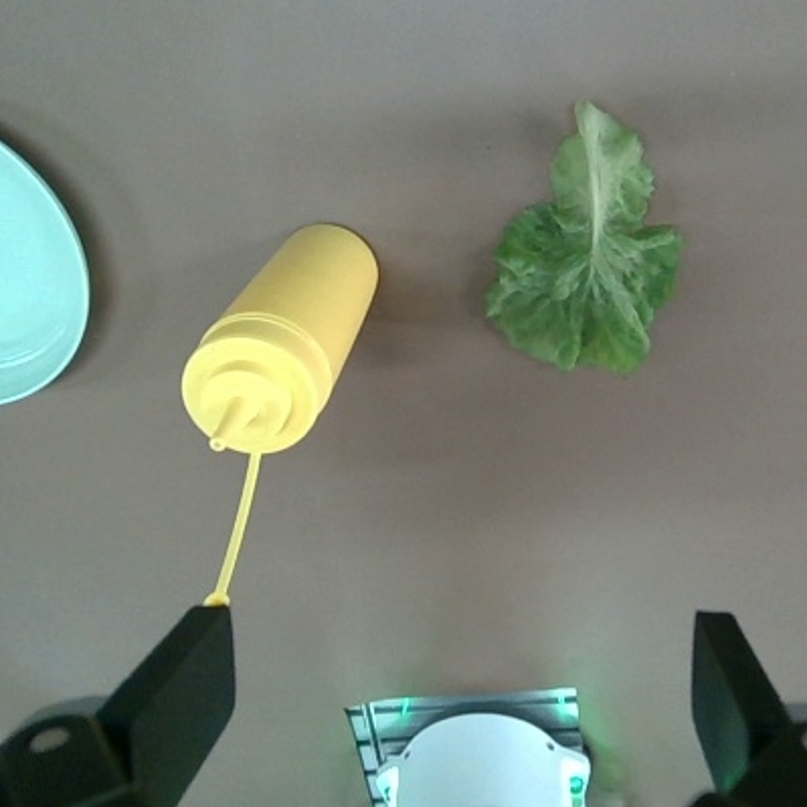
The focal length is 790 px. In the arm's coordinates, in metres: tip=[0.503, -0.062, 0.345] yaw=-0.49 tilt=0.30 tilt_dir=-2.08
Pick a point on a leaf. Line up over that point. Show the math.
Leaf: at (583, 284)
Where the gripper would land: (500, 212)
Error right in the picture: about 0.051 m
Error up in the picture: about -0.042 m
Picture right, in the arm's axes = (cos(yaw), sin(yaw)) = (cos(-0.49), sin(-0.49)) = (0.882, -0.471)
Picture up, in the arm's axes = (-sin(yaw), cos(yaw)) = (0.471, 0.882)
Move = error right * picture right + error up * picture up = 0.051 * (0.882, -0.471) + (-0.042) * (0.471, 0.882) = (0.025, -0.061) m
Goal = tip + move = (0.503, -0.062) + (0.025, -0.061) = (0.528, -0.123) m
Length of the move = sqrt(0.025^2 + (-0.061)^2) = 0.066 m
Lined up to begin with (within 0.02 m)? 0.066 >= 0.02, so no
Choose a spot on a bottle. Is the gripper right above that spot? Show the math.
Bottle: at (259, 379)
Where the gripper would land: (500, 212)
Error right in the picture: about -0.102 m
Error up in the picture: about -0.028 m
Picture right, in the arm's axes = (cos(yaw), sin(yaw)) = (cos(-0.49), sin(-0.49)) = (0.882, -0.471)
Picture up, in the arm's axes = (-sin(yaw), cos(yaw)) = (0.471, 0.882)
Move = error right * picture right + error up * picture up = -0.102 * (0.882, -0.471) + (-0.028) * (0.471, 0.882) = (-0.103, 0.023) m
Goal = tip + move = (0.503, -0.062) + (-0.103, 0.023) = (0.400, -0.039) m
Length of the move = sqrt((-0.103)^2 + 0.023^2) = 0.106 m
Lined up (within 0.02 m)? 0.106 >= 0.02, so no
